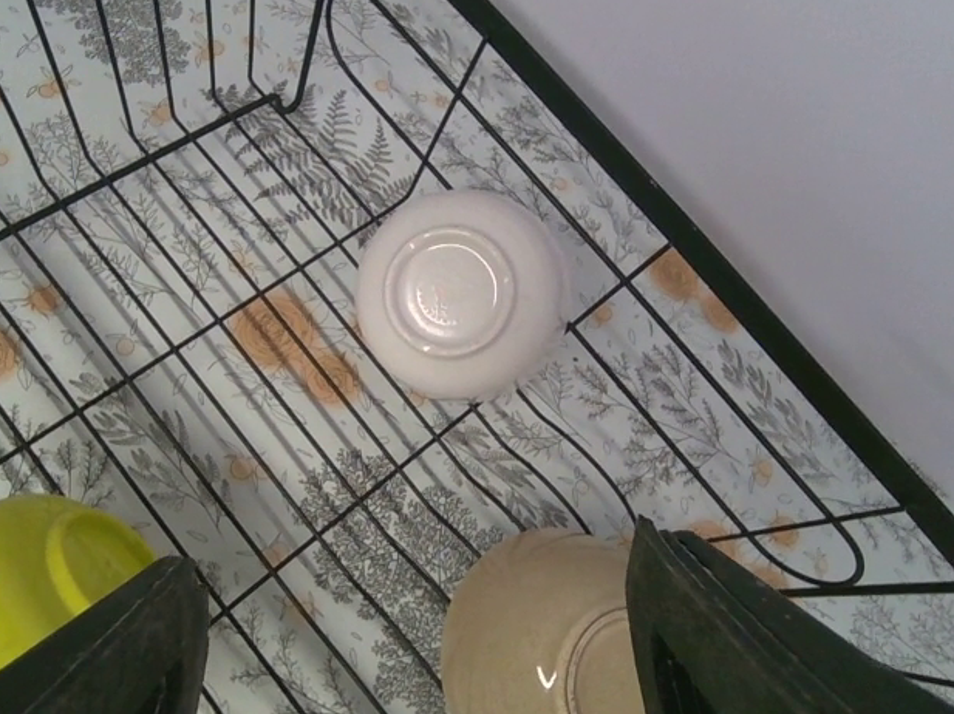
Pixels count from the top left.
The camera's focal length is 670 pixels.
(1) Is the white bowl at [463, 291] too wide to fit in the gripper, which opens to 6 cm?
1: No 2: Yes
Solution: 2
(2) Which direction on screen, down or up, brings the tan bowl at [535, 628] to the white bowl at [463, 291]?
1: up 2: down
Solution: 1
